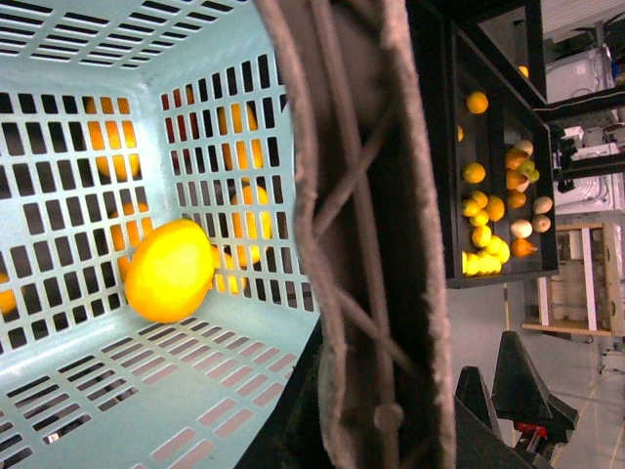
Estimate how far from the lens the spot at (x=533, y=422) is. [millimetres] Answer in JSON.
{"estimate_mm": 284}

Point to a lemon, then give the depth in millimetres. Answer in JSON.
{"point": [168, 271], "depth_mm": 291}

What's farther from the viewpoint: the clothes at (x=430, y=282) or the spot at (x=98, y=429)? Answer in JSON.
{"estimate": null}

